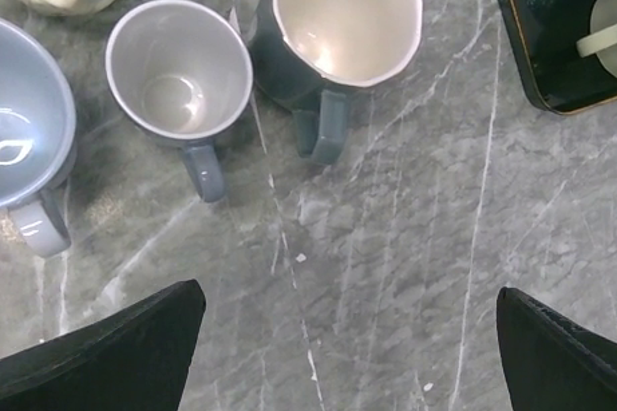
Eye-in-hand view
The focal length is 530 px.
Is less or more of the handle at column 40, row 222 found on the photo's right half than on its left half?
less
Swinging the camera to the left, is the handle lost from view later or earlier than the middle of the current shot?
later
